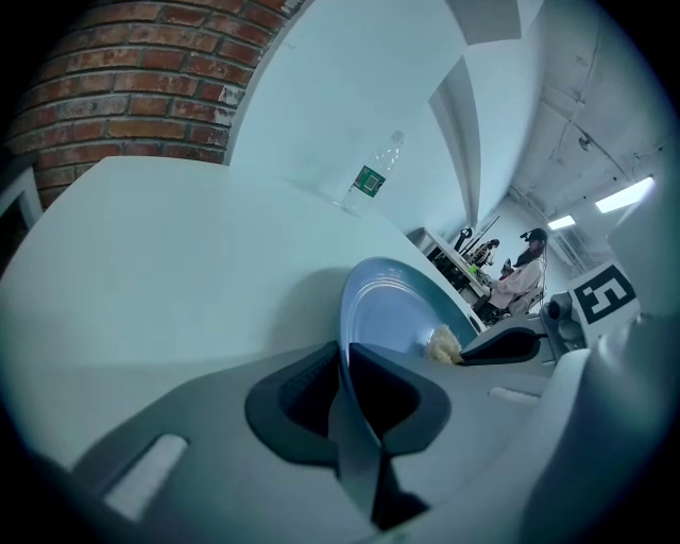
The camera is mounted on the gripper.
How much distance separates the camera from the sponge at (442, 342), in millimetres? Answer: Around 144 millimetres.
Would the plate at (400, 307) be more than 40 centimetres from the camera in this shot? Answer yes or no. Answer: No.
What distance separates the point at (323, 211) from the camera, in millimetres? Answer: Around 319 millimetres.
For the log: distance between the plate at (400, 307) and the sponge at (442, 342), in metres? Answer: Around 0.066 metres.
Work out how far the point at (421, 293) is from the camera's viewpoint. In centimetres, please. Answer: Around 22.8 centimetres.
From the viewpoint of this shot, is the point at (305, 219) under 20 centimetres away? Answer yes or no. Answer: No.
